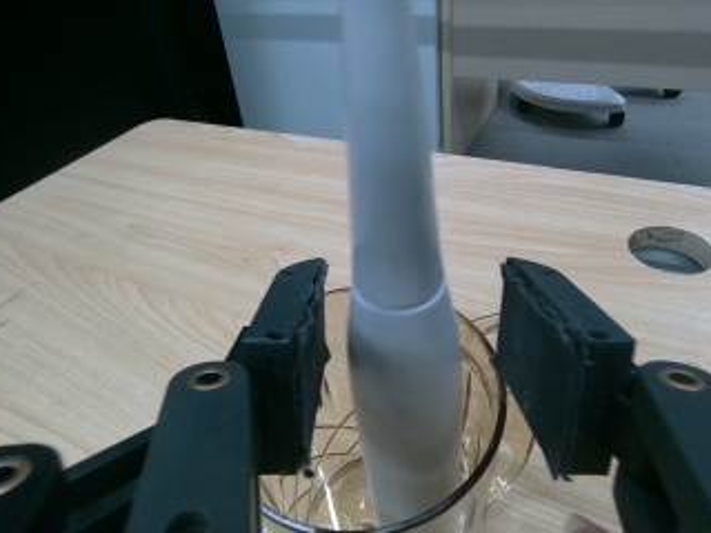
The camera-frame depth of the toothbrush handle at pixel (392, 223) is 3.6 inches.
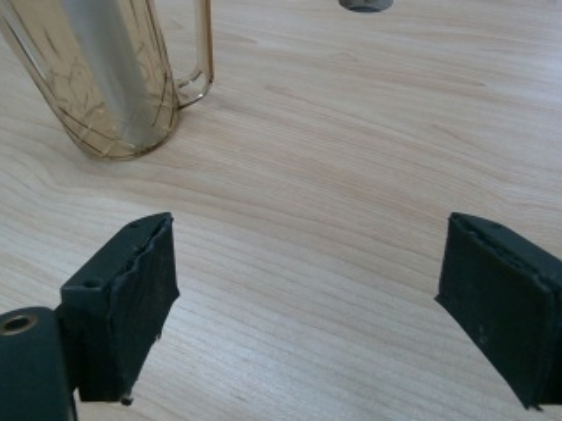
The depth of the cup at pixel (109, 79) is 7.6 inches.
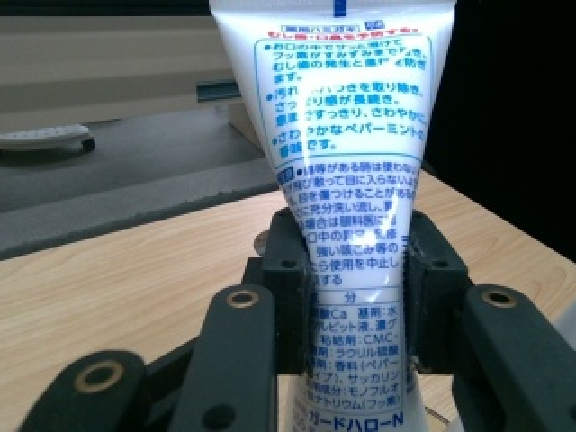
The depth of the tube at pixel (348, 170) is 3.2 inches.
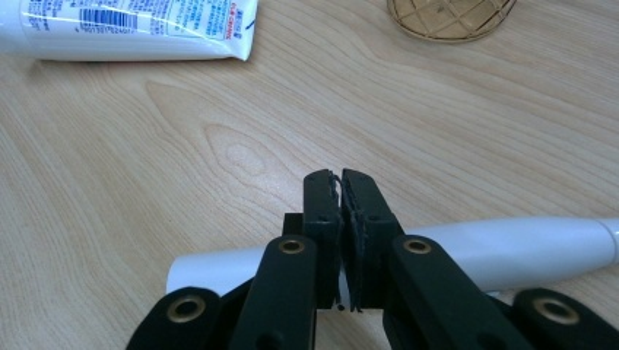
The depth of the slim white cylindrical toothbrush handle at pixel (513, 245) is 3.7 inches.
